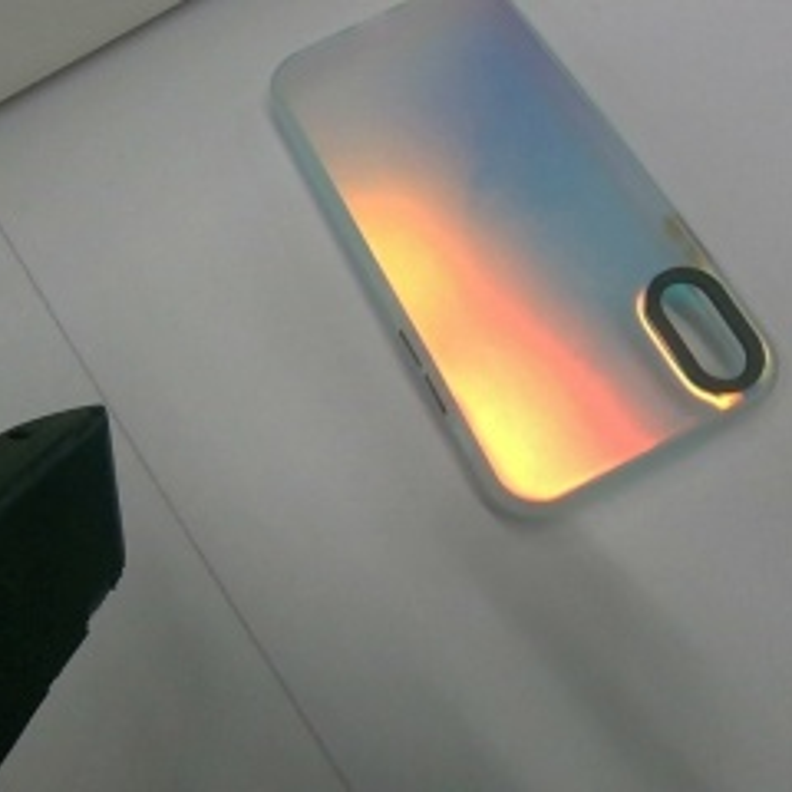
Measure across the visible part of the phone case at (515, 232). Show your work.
Physical size: about 8.1 cm
Opposite edges: (383, 310), (636, 162)
Apparent size = sqrt((636 - 383)^2 + (310 - 162)^2) = 293 px
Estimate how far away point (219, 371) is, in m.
0.181
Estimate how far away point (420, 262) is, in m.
0.188
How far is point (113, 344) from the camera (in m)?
0.186
